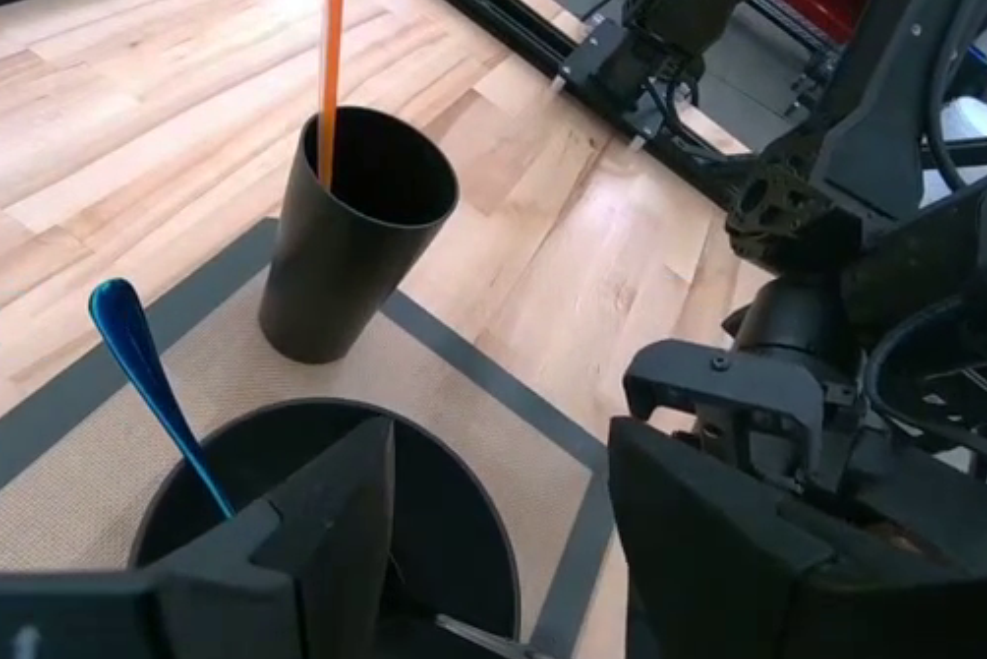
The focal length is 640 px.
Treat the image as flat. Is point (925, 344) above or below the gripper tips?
Above.
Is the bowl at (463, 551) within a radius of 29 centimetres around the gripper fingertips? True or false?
True.
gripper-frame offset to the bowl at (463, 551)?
0.4 centimetres left; 12.7 centimetres down; 13.5 centimetres forward.
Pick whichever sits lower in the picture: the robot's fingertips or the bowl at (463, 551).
The bowl at (463, 551).
